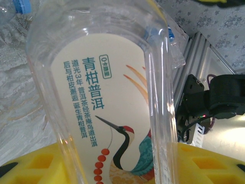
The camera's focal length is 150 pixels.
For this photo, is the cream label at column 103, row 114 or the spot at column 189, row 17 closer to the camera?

the cream label at column 103, row 114

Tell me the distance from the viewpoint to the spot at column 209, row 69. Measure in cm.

53.5 centimetres

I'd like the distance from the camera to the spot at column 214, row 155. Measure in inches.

2.7 inches

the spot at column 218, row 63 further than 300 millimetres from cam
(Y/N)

Y

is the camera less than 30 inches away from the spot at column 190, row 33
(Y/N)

Y

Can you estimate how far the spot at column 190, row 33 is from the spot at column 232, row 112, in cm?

39.7 centimetres

